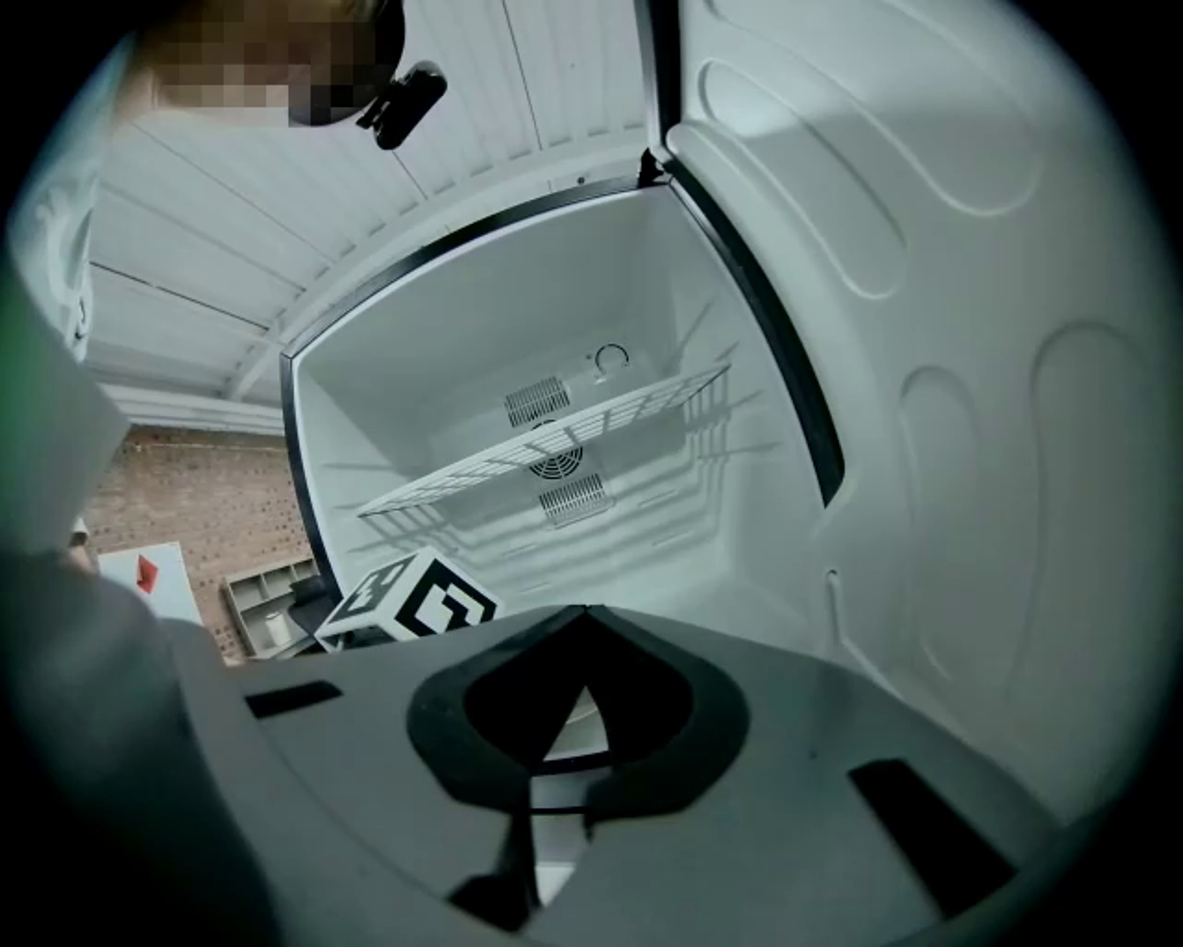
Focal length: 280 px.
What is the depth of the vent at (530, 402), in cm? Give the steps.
Actual size ≈ 9.0 cm
Opposite edges: (506, 413), (564, 389)
Size in pixels = √((564 - 506)² + (413 - 389)²) = 63 px
Distance = focal length × actual size / size in pixels = 280 × 9.0 / 63 = 40.0 cm
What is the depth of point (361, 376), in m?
0.24
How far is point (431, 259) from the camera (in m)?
0.18
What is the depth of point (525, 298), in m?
0.26
